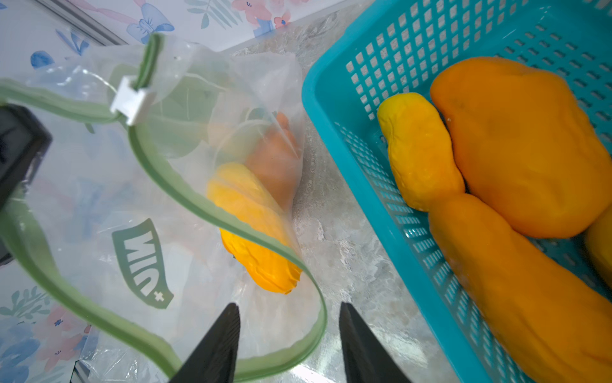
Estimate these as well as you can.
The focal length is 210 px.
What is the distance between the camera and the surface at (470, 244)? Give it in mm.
145

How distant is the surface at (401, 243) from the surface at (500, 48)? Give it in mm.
241

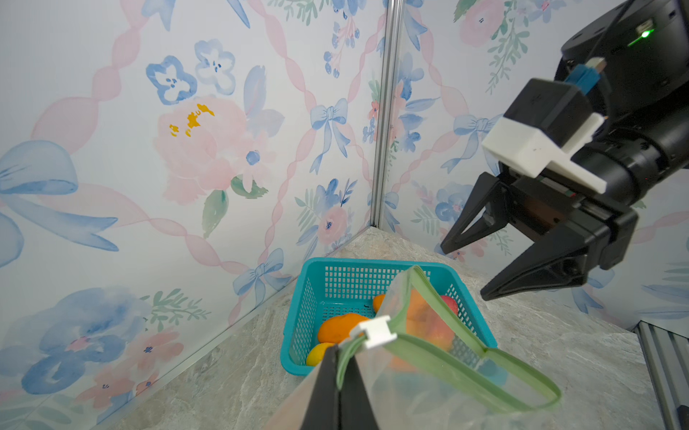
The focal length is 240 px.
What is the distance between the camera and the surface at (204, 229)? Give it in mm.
453

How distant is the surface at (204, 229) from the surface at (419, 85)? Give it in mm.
676

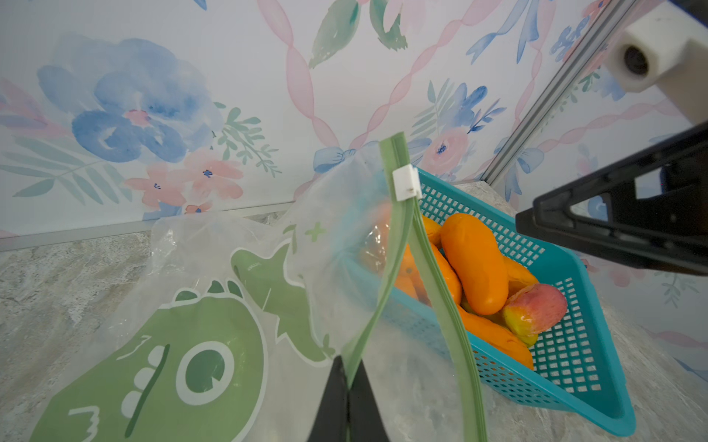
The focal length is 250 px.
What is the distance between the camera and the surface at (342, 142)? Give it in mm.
448

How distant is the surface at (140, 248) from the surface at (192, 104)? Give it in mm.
192

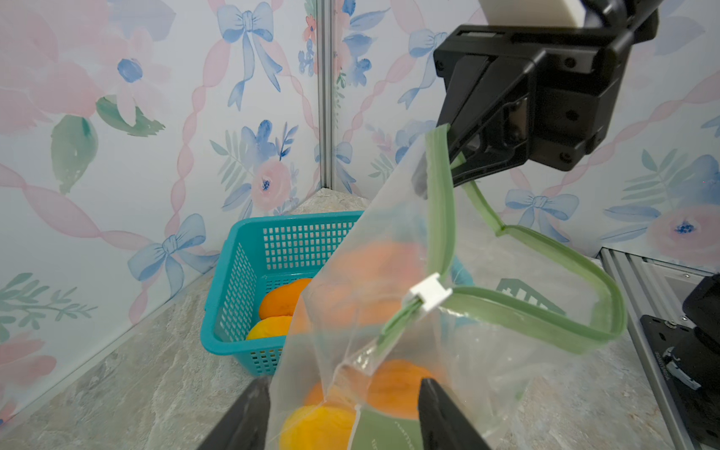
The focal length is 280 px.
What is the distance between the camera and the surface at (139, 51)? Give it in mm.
378

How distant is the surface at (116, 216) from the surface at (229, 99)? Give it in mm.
272

